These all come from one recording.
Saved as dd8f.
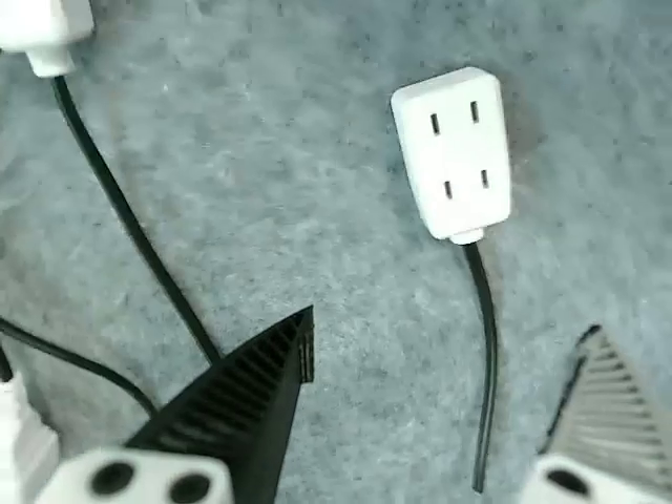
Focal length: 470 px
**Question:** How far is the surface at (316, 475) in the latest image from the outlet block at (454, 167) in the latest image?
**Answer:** Roughly 159 mm

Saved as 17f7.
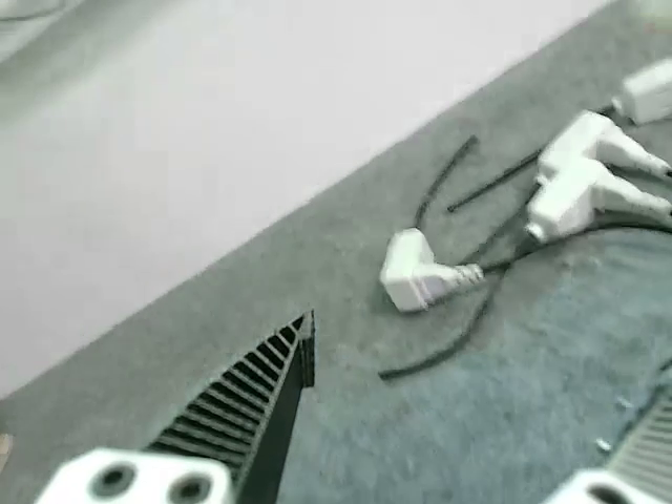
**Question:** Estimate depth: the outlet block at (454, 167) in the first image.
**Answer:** Roughly 148 mm

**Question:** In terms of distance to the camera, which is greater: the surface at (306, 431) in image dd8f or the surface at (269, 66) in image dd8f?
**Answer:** The surface at (306, 431) in image dd8f

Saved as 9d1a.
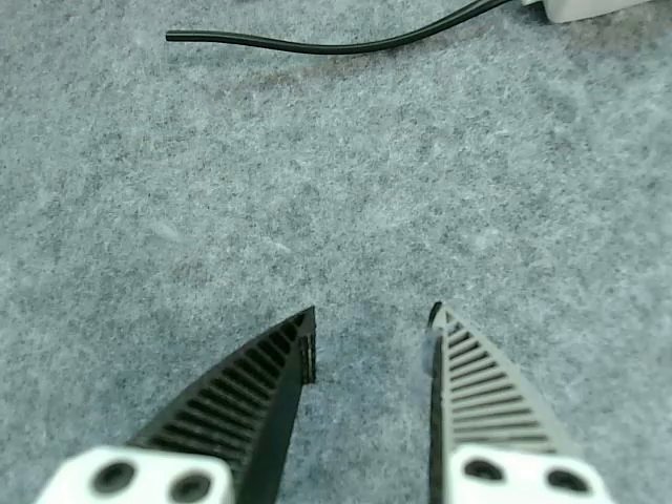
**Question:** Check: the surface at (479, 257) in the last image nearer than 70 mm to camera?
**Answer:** No

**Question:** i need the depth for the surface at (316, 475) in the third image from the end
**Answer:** Roughly 225 mm

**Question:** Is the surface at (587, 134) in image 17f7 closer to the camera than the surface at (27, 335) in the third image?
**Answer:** No

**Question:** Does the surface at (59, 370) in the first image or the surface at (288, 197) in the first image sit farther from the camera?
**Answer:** The surface at (59, 370) in the first image

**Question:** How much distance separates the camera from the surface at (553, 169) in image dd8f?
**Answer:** Roughly 167 mm

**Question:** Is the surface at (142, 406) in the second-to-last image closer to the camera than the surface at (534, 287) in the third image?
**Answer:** No

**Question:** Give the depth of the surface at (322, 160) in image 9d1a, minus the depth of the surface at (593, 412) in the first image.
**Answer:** 82 mm

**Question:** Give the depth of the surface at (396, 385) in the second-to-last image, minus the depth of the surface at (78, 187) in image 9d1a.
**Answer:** 87 mm

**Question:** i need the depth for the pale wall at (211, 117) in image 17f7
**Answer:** Roughly 418 mm

